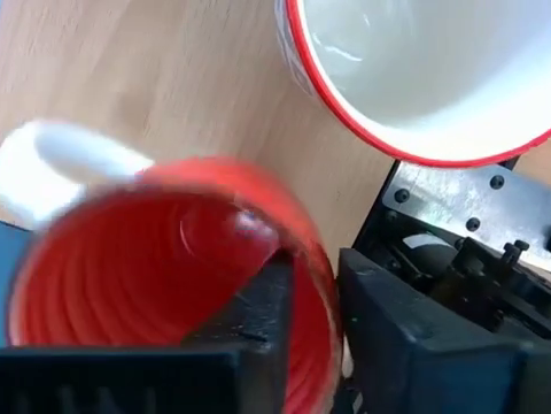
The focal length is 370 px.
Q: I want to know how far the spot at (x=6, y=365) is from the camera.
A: About 1.4 in
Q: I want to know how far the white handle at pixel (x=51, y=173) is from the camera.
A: About 7.4 in
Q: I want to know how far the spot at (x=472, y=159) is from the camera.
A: About 3.6 in
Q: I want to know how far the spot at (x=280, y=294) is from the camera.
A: About 3.0 in
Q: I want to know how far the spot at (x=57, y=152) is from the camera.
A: About 7.3 in
